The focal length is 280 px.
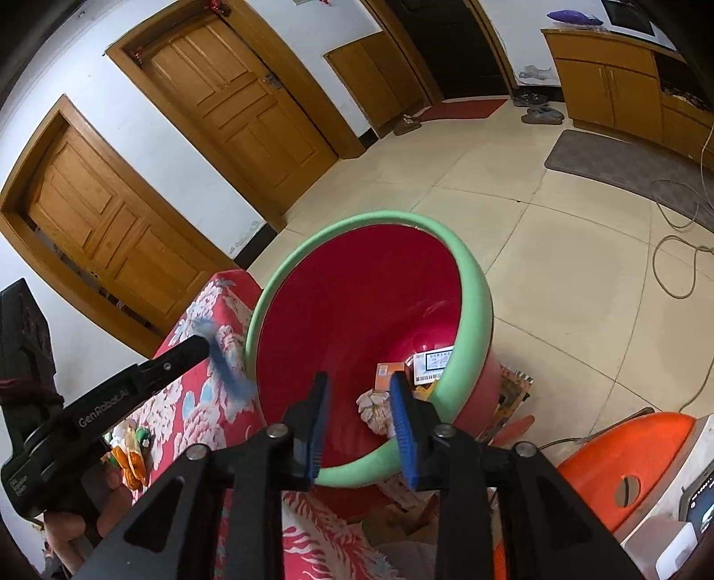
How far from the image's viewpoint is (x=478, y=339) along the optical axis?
13.6cm

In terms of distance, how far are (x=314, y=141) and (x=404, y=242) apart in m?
2.206

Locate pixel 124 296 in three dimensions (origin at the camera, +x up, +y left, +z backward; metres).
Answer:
(0.111, 1.831, -1.559)

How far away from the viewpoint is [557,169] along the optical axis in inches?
32.26

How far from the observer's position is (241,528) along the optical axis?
0.136 ft

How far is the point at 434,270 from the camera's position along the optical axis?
273 mm

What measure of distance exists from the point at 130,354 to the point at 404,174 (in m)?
2.202

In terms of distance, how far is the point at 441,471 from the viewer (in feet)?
0.214

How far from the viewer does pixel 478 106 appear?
1.530 m

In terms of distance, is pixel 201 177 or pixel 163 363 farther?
pixel 201 177

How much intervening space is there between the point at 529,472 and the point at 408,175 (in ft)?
5.155

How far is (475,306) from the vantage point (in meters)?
0.144

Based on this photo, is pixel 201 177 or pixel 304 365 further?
pixel 201 177

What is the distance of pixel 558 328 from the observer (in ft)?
1.865

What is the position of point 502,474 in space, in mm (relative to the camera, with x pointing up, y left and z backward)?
(-48, -42, -62)

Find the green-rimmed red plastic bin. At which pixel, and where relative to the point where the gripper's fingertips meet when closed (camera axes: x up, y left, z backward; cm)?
(473, 286), offset (5.1, -6.7, -2.1)

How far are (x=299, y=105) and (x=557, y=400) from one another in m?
2.438

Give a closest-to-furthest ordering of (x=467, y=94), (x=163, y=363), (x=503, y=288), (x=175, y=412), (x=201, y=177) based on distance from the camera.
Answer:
1. (x=163, y=363)
2. (x=175, y=412)
3. (x=503, y=288)
4. (x=201, y=177)
5. (x=467, y=94)
